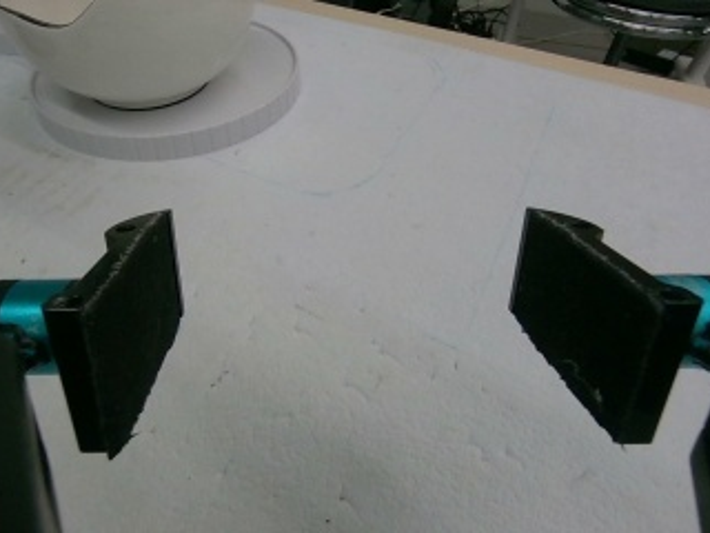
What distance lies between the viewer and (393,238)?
225 mm

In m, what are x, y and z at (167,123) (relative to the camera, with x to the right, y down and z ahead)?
(-0.103, -0.078, 0.255)

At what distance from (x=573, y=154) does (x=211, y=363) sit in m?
0.225

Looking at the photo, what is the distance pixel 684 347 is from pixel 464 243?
0.149 m

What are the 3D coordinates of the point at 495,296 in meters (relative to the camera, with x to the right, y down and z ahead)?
(0.057, 0.012, 0.206)

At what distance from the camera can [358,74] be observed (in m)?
0.329

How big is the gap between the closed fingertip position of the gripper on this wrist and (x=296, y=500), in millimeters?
74

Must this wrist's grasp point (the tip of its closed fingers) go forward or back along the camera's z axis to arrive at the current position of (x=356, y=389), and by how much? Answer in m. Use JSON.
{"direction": "forward", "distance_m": 0.059}

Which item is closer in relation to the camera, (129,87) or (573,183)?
(129,87)

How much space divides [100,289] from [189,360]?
0.353 ft

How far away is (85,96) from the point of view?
0.881ft

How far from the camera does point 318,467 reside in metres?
0.153

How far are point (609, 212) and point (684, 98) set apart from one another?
14.4 cm

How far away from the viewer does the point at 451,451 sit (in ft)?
0.526

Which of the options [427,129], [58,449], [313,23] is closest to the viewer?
[58,449]

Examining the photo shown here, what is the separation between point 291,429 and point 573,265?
0.346 ft

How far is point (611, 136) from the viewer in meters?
0.294

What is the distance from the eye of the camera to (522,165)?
0.883 feet

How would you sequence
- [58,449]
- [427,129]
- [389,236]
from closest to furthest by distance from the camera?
[58,449]
[389,236]
[427,129]

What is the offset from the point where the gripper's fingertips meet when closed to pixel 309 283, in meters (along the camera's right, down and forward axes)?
(-0.017, 0.001, 0.090)

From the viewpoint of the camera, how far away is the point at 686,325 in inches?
3.03

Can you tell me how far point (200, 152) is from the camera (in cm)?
25.8

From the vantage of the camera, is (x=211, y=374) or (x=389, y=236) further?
(x=389, y=236)

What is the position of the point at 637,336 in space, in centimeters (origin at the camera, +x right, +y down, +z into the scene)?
(4.4, 1.1, 8.0)

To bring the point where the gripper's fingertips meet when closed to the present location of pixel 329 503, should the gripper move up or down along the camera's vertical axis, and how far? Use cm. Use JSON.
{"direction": "down", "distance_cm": 6.5}

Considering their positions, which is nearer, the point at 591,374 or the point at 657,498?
the point at 591,374

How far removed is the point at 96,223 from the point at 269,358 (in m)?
0.114
